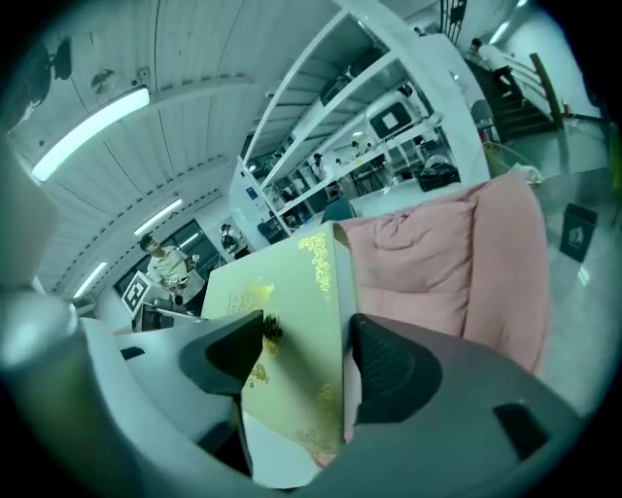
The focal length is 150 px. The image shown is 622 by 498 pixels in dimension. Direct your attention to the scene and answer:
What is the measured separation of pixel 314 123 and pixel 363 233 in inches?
38.34

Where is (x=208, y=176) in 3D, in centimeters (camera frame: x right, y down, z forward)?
(-251.7, -173.0, 313.8)

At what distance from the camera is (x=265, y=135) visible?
139.1 centimetres

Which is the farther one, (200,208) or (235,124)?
(200,208)

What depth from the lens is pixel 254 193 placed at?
5.070 m

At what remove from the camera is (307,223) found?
2095mm

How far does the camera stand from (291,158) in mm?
1359

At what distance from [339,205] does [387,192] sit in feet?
1.648

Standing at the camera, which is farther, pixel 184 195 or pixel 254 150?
pixel 184 195

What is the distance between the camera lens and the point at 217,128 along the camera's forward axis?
1908 millimetres

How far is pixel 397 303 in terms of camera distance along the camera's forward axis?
1.237ft

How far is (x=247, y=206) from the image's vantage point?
4813 mm

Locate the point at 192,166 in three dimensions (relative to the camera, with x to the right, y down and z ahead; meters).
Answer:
(-2.362, -1.603, 2.370)

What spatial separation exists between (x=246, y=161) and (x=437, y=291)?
215.5 centimetres

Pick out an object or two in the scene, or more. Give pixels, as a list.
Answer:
- quilt (457, 257)
- book (291, 320)

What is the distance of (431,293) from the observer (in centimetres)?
30.4

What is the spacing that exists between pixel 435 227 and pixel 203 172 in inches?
145.95

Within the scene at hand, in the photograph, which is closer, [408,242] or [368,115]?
[408,242]
